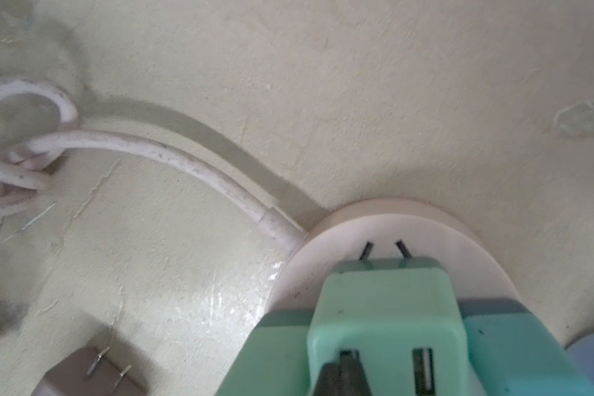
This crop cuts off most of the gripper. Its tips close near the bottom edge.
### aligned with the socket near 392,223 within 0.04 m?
yes

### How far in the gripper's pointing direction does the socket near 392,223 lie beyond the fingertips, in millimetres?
about 53 mm

